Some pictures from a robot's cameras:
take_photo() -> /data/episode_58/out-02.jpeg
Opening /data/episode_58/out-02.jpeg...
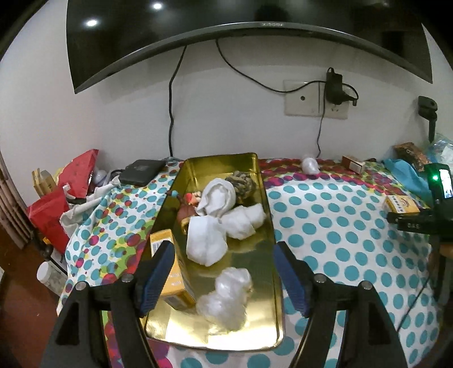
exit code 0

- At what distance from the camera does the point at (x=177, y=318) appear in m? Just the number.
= 0.161
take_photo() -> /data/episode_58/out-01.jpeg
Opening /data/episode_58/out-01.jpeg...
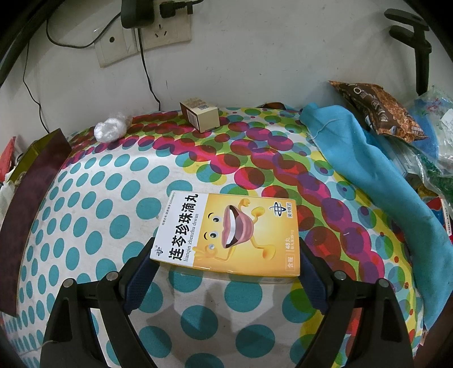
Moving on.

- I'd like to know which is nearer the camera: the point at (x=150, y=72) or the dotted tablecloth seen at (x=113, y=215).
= dotted tablecloth seen at (x=113, y=215)
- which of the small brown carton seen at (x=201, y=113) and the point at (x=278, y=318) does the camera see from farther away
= small brown carton seen at (x=201, y=113)
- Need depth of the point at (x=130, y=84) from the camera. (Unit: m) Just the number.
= 0.218
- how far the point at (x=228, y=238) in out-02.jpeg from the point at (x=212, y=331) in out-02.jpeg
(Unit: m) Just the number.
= 0.134
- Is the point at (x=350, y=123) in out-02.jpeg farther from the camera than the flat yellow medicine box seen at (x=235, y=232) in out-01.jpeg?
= yes
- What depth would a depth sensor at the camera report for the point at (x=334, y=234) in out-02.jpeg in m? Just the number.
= 0.222
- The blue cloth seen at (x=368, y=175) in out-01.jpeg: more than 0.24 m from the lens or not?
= no
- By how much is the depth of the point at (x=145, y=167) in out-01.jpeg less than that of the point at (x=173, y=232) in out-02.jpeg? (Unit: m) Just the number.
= 0.096
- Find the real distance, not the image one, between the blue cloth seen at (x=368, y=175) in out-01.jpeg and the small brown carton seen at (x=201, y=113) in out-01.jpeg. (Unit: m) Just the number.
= 0.183
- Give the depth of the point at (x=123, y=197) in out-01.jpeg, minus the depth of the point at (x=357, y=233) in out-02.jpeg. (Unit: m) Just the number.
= -0.062
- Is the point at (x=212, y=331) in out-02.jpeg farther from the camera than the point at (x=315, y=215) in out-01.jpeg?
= yes
